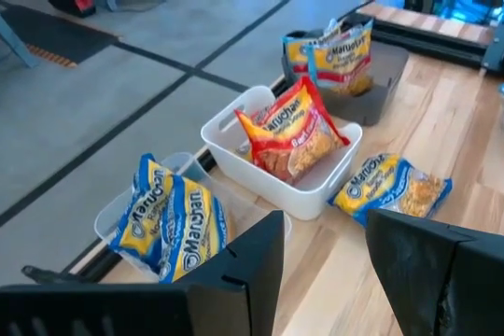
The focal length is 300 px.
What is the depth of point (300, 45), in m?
0.515
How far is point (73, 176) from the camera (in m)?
1.441
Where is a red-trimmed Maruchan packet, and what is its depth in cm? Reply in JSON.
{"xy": [294, 135], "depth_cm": 40.5}
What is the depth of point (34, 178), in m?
1.443
